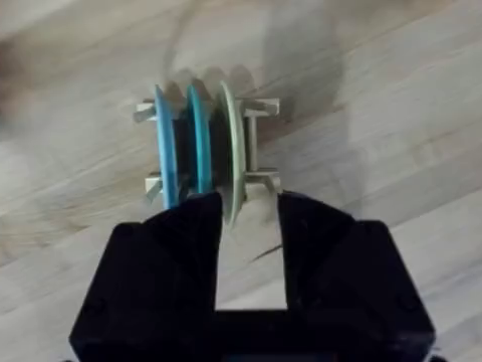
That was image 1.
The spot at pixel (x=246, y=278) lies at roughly 39 centimeters from the camera.
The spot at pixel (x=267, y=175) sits 35 centimeters from the camera.
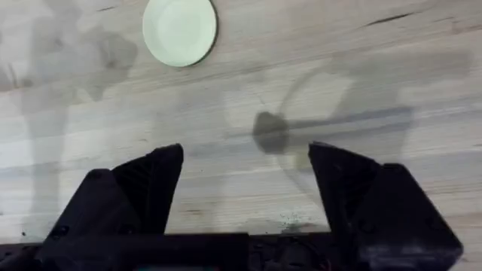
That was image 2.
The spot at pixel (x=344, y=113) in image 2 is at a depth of 37 centimeters.
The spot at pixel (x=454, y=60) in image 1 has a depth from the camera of 34 centimeters.
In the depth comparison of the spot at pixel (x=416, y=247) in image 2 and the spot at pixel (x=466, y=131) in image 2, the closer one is the spot at pixel (x=416, y=247) in image 2.
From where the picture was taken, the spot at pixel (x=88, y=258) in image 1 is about 37 centimeters away.
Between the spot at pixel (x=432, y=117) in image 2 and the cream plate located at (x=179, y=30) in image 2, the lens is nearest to the spot at pixel (x=432, y=117) in image 2.
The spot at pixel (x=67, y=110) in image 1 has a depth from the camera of 34 centimeters.
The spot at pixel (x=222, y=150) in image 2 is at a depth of 42 centimeters.
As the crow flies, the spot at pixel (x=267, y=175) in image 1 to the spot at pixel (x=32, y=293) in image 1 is 27 centimeters.
